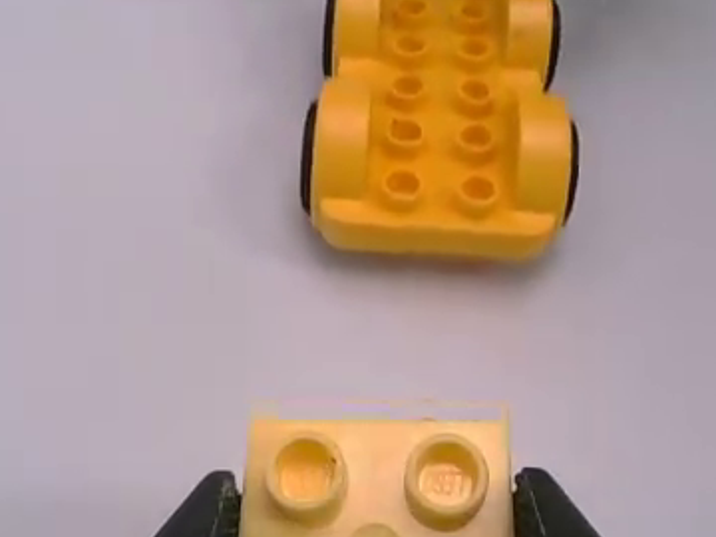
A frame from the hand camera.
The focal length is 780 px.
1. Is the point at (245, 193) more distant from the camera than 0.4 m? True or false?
False
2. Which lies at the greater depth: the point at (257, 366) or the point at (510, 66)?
The point at (510, 66)
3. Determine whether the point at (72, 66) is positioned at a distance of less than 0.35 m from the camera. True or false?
True
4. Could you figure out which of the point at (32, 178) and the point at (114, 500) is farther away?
The point at (32, 178)
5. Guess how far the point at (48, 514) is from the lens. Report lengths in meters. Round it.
About 0.15 m
